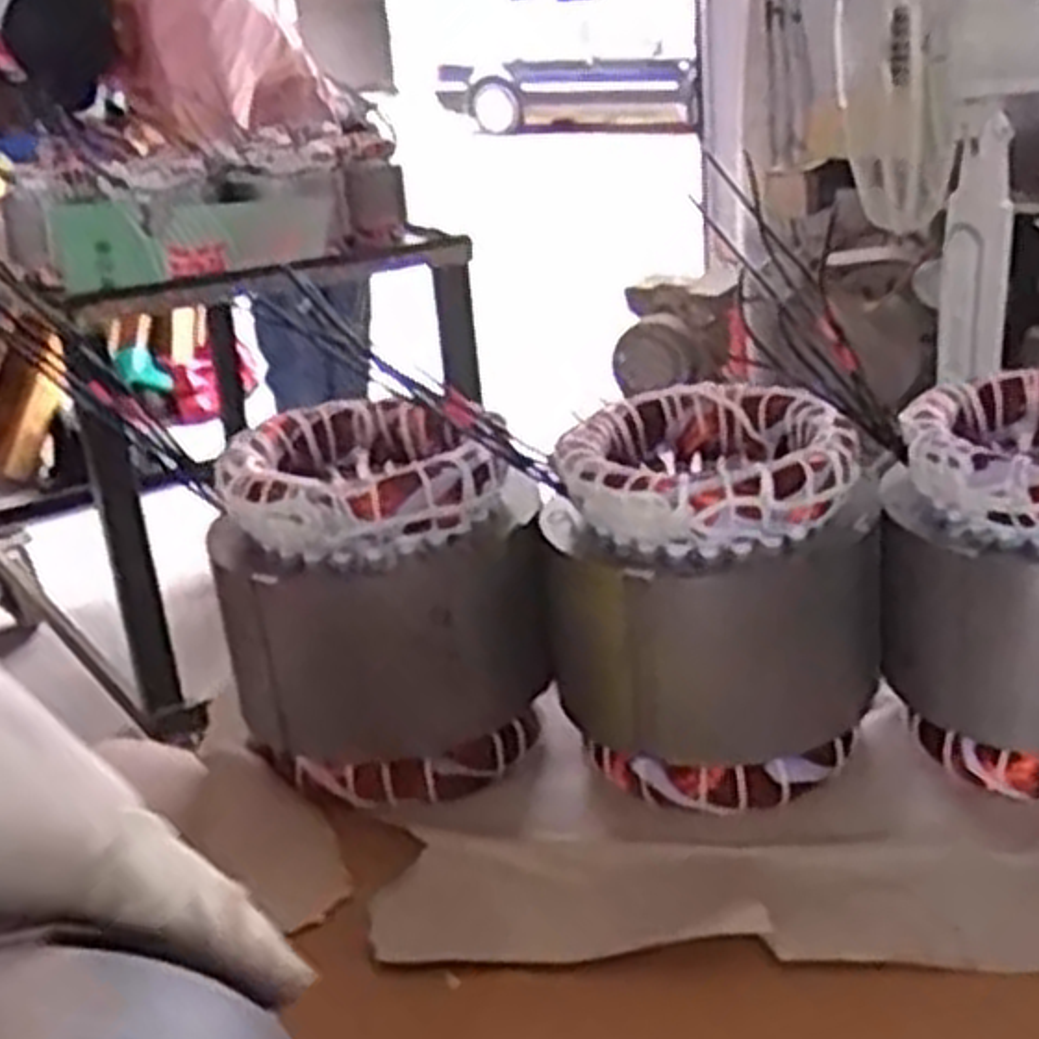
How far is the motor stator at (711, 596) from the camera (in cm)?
61.1
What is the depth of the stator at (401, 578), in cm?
60.9
